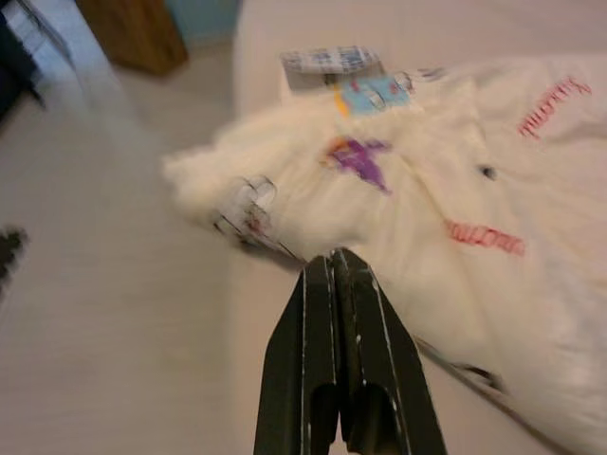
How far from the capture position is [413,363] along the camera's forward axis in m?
0.072

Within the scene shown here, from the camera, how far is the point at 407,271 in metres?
0.414

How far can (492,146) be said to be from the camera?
0.579m

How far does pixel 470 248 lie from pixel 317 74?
473 mm

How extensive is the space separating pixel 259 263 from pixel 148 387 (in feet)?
1.704

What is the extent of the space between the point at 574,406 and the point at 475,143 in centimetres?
29.6

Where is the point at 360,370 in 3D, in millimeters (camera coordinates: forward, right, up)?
(68, 9, -25)

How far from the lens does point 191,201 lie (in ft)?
1.800

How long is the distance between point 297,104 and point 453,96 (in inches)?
9.97

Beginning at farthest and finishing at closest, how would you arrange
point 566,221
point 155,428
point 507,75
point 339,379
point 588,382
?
point 155,428 → point 507,75 → point 566,221 → point 588,382 → point 339,379

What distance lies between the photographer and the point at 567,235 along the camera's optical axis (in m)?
0.462

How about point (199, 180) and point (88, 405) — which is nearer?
point (199, 180)

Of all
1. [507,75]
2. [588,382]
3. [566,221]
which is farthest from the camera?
[507,75]

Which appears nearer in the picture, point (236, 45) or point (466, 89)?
point (466, 89)

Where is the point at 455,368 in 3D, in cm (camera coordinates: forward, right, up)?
(40.4, 15.5, -14.6)

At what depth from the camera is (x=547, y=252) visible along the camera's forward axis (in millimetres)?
385

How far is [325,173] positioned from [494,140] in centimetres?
28.8

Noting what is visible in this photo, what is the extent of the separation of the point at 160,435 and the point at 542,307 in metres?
0.779

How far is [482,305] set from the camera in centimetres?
38.4

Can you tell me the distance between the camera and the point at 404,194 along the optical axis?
46.3 centimetres

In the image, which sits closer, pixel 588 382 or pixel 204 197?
pixel 588 382

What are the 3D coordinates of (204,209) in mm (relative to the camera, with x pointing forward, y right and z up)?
(538, -142, 25)

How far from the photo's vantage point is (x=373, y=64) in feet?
2.343
